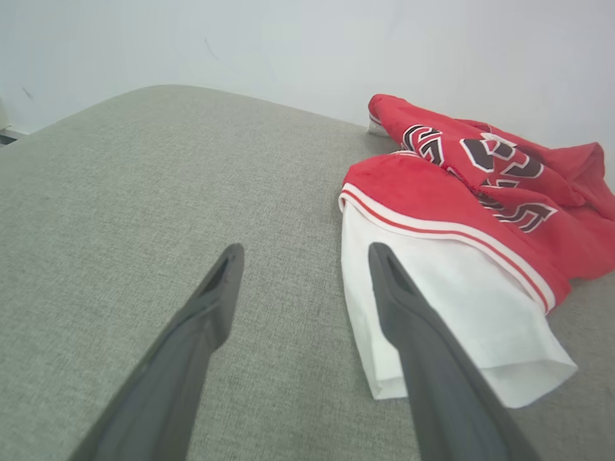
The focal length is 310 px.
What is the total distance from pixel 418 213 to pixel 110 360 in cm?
20.4

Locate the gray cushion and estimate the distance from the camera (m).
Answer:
(84, 225), 0.201 m

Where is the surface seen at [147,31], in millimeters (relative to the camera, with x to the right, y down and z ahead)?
(-292, -365, 564)

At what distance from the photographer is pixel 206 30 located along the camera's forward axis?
54.8cm

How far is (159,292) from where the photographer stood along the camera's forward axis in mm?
173

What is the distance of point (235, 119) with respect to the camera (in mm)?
354

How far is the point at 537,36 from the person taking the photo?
470 millimetres

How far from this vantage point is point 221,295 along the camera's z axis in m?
0.082

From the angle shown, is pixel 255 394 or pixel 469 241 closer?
pixel 255 394

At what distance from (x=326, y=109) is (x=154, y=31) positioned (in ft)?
1.131

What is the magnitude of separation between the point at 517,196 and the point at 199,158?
10.20 inches

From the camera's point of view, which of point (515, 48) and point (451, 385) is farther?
point (515, 48)

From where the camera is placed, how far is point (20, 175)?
0.232 metres

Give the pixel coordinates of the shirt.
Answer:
[437,198]

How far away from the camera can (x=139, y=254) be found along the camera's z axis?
0.190 metres

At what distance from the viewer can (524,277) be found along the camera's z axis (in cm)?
18.3

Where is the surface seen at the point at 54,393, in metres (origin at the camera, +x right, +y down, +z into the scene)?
(-0.115, 0.074, 0.131)

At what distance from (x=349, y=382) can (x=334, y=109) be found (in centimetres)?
52.4

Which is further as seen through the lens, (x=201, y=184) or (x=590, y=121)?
(x=590, y=121)
